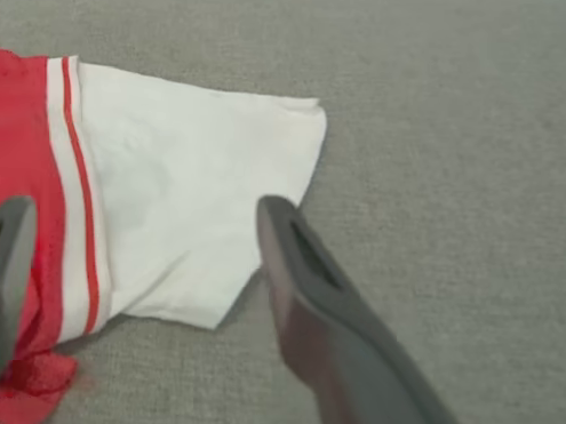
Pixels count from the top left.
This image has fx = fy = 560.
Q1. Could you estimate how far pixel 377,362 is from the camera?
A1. 8.0 cm

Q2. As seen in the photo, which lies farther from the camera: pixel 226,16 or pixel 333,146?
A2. pixel 226,16

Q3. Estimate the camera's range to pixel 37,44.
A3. 28.5 cm

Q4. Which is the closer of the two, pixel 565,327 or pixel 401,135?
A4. pixel 565,327

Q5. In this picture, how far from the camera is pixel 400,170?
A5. 26.8 cm

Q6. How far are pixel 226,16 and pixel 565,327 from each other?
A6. 22.9 cm

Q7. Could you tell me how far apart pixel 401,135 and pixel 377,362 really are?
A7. 21.4 cm

